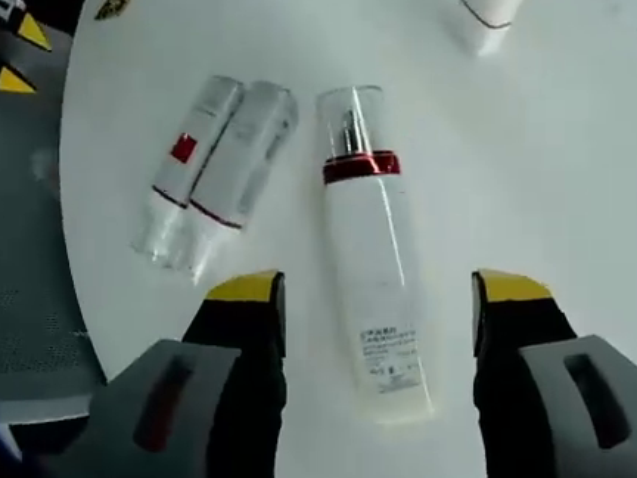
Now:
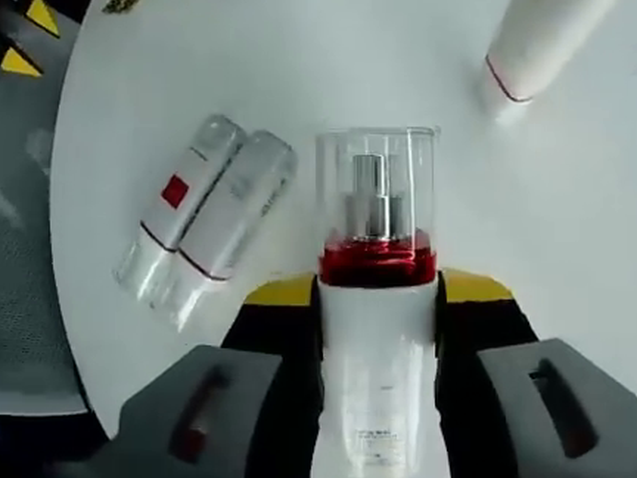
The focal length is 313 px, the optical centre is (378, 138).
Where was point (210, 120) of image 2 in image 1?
[211, 80]
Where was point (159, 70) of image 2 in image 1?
[157, 56]
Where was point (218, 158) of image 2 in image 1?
[222, 112]
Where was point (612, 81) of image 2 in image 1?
[585, 17]
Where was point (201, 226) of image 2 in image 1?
[210, 176]
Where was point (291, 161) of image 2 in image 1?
[290, 105]
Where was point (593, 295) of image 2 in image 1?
[598, 211]
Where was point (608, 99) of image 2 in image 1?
[582, 32]
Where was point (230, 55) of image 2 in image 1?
[223, 31]
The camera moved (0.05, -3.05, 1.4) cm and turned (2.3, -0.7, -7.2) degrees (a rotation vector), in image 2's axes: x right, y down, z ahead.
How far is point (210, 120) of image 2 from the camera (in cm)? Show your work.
Match in image 1: (211, 80)
Lens distortion: too large to triangulate
Depth by eye ~ 16.5 cm
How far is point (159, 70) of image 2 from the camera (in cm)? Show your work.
Match in image 1: (157, 56)
Lens distortion: too large to triangulate
Depth by eye ~ 21.0 cm
